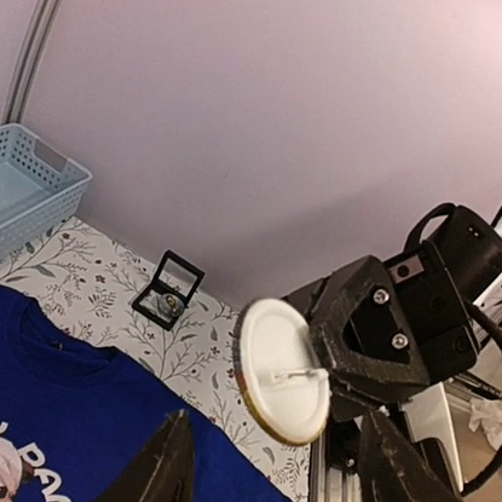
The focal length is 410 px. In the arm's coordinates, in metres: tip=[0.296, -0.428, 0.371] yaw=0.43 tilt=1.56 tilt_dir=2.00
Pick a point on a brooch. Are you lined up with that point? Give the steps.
Brooch: at (282, 369)
Going straight down, the gripper lands at: (277, 429)
Gap right in the picture ≈ -0.003 m
Gap up in the picture ≈ 0.016 m
Picture right, in the arm's axes = (cos(yaw), sin(yaw)) = (cos(0.43), sin(0.43)) = (0.909, 0.417)
Picture up, in the arm's axes = (-sin(yaw), cos(yaw)) = (-0.417, 0.909)
Move = gap right * picture right + gap up * picture up = -0.003 * (0.909, 0.417) + 0.016 * (-0.417, 0.909) = (-0.009, 0.013) m
Goal = tip + move = (0.296, -0.428) + (-0.009, 0.013) = (0.287, -0.415) m
Distance to move = sqrt((-0.009)^2 + 0.013^2) = 0.016 m
Lined up (within 0.02 m)? 0.016 < 0.02, so yes
